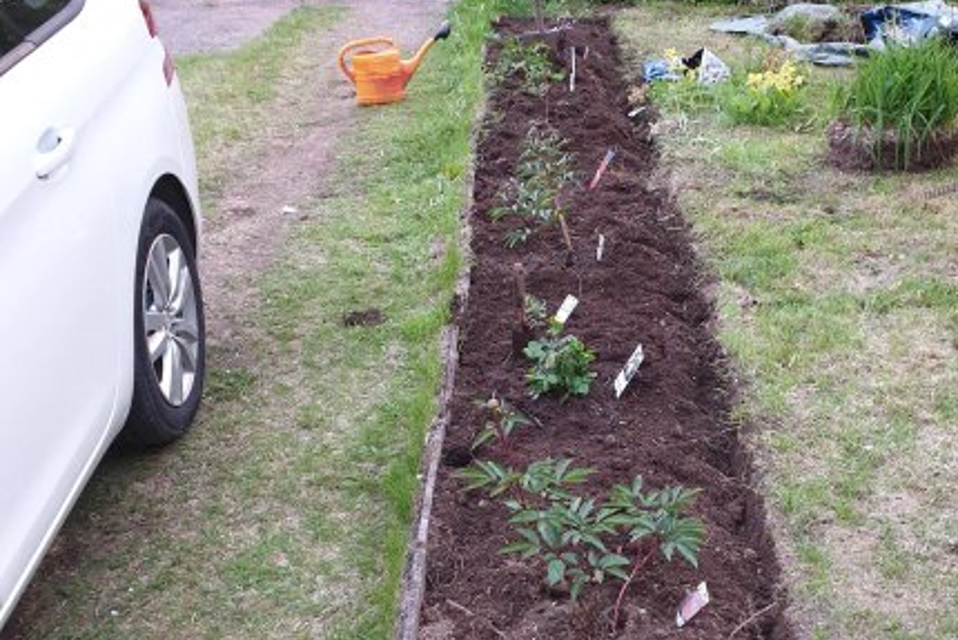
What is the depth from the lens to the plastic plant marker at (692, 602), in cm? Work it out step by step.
Edges: (675, 622), (708, 589)
Real size parallel to the image plane: about 11.5 cm
Size in the image = sqrt((708 - 675)^2 + (622 - 589)^2) = 47 px
Focal length: about 1170 px
Distance from the camera = focal length * real size / size in the image = 1170 * 11.5 / 47 = 286.3 cm
